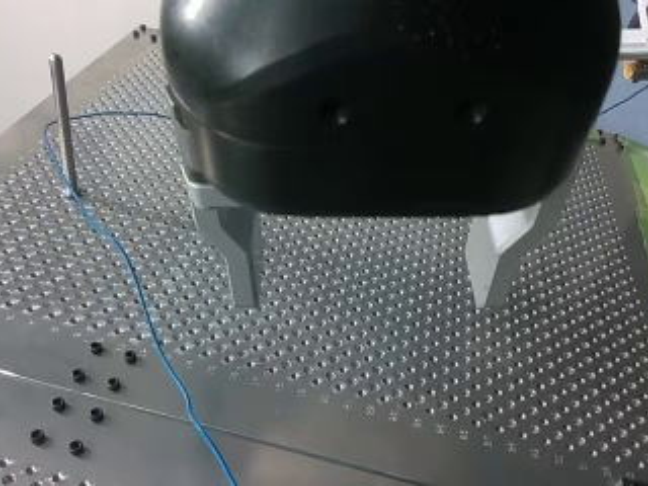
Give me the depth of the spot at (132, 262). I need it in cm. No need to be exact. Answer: About 61 centimetres.
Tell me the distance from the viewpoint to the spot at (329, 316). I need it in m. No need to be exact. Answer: About 0.59 metres.
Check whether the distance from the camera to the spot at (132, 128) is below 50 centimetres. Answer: Nope.
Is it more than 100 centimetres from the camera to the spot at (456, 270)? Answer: Nope.
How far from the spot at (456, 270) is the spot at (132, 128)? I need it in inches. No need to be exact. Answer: About 18 inches.
